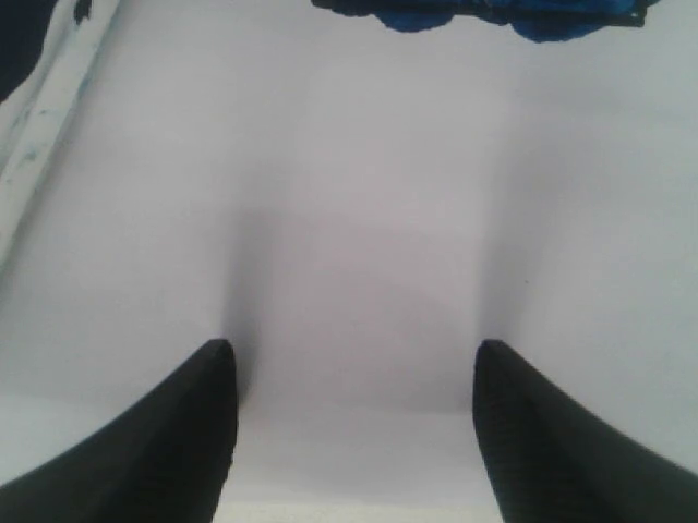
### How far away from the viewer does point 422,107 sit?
Approximately 135mm.

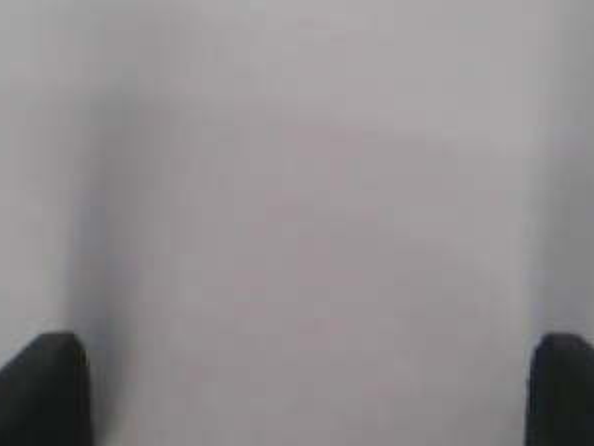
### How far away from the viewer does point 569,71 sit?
Approximately 133mm.

